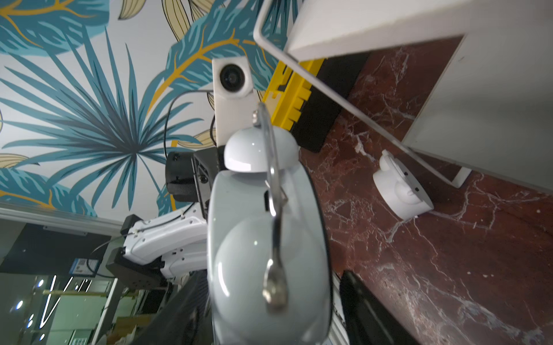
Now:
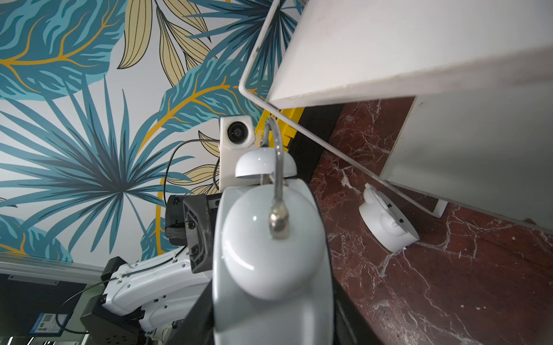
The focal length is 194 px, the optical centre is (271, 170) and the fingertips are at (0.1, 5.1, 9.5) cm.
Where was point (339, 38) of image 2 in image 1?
out of view
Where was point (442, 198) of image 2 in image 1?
[467, 166]
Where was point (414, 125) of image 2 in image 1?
[450, 82]
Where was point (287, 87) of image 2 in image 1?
[310, 32]
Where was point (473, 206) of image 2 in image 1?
[500, 174]
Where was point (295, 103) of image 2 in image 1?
[315, 52]
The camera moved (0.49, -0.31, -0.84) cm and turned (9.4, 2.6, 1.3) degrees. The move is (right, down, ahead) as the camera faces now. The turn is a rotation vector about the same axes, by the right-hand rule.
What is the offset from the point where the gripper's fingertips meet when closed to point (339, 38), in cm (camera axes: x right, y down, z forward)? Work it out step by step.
Same point in image 1: out of view, so can't triangulate
Estimated depth ~ 9.9 cm
Right of the camera ~ 3.5 cm
Down from the camera ~ -6.3 cm
From the fingertips = (right, down, depth) - fingertips = (3.5, -6.3, 9.9) - (0.1, 5.1, 9.5) = (3.4, -11.4, 0.4) cm
Is that point where the fingertips would close? no
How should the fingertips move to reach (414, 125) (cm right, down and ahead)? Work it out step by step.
Same point in image 1: (450, 82)
Lens distortion: small
With the camera's turn undone = (450, 82) rotated by (-9.4, -2.6, -1.3) degrees = (423, 117)
Parallax in x = 423 - 414 = 9 px, too small to triangulate
Estimated depth ~ 22.7 cm
Right of the camera ~ 16.7 cm
Down from the camera ~ -4.9 cm
From the fingertips = (right, down, depth) - fingertips = (16.7, -4.9, 22.7) - (0.1, 5.1, 9.5) = (16.6, -10.0, 13.2) cm
Is that point where the fingertips would close? no
